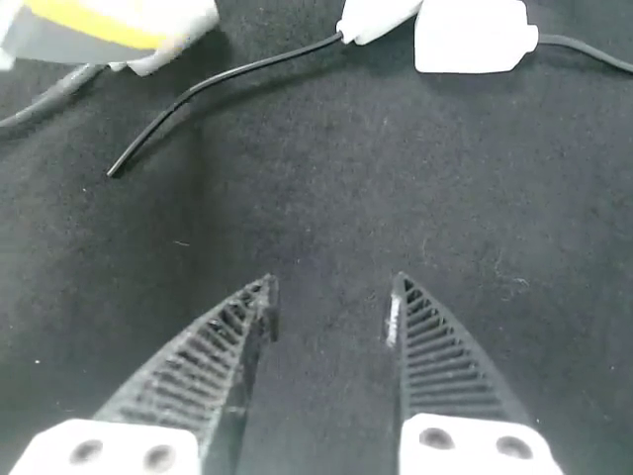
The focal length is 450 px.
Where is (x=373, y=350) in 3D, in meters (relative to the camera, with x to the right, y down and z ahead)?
(0.028, 0.054, 0.201)

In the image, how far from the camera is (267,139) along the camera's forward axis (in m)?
0.216

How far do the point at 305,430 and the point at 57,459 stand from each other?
5.52 inches

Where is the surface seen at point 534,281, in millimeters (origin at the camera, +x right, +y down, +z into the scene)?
(103, 23, 207)

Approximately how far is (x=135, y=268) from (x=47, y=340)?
0.048 metres

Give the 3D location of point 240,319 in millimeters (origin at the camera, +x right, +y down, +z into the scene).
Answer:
(-18, 22, 113)

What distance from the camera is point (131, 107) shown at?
0.714 feet

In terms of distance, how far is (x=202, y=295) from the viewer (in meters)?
0.204

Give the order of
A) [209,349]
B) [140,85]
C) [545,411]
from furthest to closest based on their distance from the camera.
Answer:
[140,85] → [545,411] → [209,349]

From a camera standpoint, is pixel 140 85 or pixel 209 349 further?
pixel 140 85

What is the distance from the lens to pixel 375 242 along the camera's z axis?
8.21 inches

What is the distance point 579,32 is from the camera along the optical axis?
8.93 inches

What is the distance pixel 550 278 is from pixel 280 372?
0.130 meters

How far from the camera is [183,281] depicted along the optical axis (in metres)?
0.205

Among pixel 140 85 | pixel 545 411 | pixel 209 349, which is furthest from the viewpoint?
pixel 140 85

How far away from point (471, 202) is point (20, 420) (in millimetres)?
224

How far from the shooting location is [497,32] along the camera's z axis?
0.206 meters

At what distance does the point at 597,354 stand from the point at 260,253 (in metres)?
0.159

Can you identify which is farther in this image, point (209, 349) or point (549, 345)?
point (549, 345)

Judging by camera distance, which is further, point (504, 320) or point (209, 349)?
point (504, 320)

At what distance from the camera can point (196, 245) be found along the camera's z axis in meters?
0.207

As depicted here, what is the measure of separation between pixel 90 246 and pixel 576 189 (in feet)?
0.750

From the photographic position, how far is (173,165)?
213 millimetres
